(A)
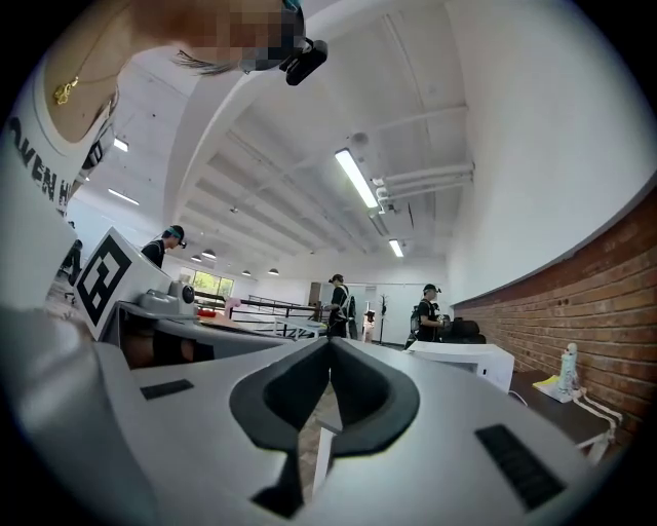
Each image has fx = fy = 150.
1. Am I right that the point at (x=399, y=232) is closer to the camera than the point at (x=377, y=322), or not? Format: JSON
{"value": true}
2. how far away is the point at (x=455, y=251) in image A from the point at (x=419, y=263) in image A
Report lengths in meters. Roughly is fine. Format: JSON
{"value_m": 1.9}
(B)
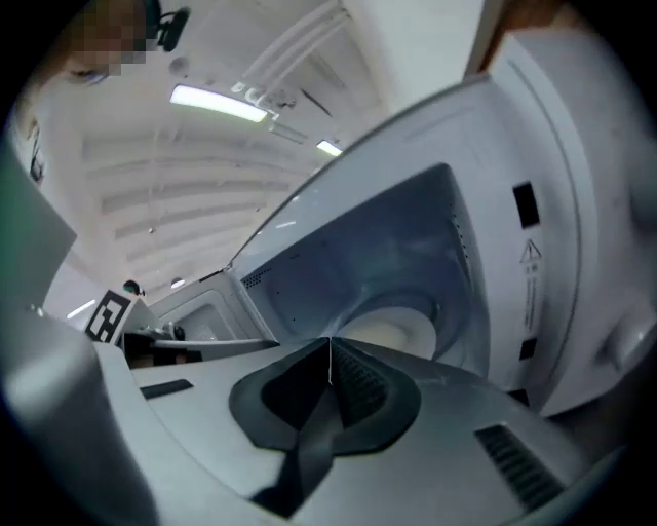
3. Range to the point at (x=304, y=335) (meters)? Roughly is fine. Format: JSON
{"value_m": 0.3}
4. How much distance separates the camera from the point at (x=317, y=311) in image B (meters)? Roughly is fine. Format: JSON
{"value_m": 0.3}
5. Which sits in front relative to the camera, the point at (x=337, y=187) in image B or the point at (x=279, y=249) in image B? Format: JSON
{"value": "point at (x=337, y=187) in image B"}
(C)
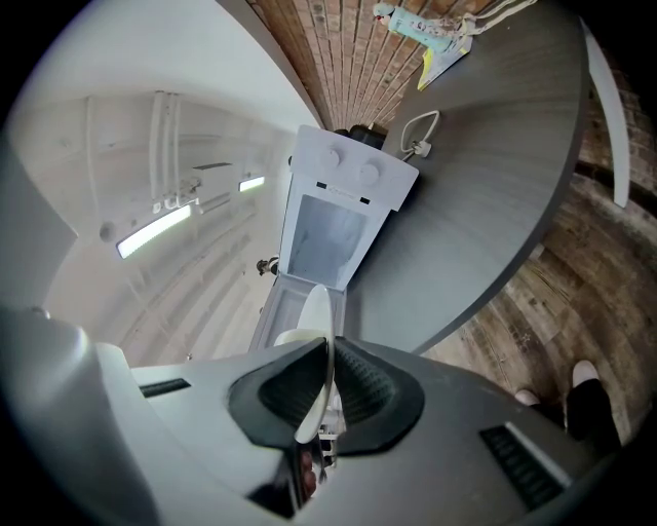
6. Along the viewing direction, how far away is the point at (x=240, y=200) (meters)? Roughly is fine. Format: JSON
{"value_m": 4.1}
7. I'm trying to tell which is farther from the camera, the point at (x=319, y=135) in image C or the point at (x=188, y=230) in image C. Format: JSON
{"value": "point at (x=188, y=230) in image C"}
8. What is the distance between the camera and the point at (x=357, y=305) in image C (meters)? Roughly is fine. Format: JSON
{"value_m": 0.4}
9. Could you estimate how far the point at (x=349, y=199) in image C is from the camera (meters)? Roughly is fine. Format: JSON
{"value_m": 0.3}
